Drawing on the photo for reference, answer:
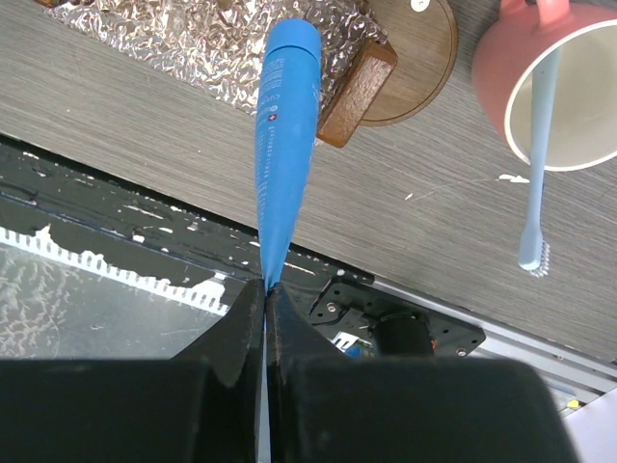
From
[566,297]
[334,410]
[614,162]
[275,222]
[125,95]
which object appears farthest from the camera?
[566,297]

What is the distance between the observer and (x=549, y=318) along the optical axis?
493 mm

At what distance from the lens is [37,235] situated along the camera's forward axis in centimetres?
41.6

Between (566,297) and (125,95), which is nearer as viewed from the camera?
(125,95)

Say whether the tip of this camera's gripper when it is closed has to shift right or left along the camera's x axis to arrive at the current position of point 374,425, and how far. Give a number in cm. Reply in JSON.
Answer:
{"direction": "right", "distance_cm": 2.1}

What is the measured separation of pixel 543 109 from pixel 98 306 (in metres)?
0.480

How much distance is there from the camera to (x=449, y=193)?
39.1cm

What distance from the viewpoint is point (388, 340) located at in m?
0.444

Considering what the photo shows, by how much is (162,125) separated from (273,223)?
239 millimetres

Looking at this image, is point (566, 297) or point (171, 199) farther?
point (566, 297)

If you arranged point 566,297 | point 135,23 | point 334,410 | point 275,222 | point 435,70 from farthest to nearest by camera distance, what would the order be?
point 566,297 → point 435,70 → point 135,23 → point 275,222 → point 334,410

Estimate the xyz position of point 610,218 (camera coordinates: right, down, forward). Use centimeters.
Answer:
(27.8, -1.2, 40.8)

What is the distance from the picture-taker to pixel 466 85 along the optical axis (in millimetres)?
332

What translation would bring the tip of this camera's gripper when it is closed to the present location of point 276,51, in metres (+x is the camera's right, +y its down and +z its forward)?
(0.001, -0.103, 0.046)

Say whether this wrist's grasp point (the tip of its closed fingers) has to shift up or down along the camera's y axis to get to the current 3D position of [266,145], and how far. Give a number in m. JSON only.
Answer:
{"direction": "up", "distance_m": 0.055}

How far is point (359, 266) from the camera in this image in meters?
0.447

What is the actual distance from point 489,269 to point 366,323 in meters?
0.142

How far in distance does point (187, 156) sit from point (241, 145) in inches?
2.01

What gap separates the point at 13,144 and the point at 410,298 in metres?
0.430

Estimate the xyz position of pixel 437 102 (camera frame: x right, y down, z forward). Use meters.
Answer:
(0.101, -0.102, 0.340)

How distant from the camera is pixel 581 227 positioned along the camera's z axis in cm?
41.4

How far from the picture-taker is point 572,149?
266 mm

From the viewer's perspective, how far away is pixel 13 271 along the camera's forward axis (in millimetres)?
448

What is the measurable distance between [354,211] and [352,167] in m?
0.048

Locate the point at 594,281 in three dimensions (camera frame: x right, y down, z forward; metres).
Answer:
(0.296, 0.052, 0.457)

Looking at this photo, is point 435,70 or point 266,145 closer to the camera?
point 266,145

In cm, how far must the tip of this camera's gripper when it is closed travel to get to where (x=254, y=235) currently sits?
27.7
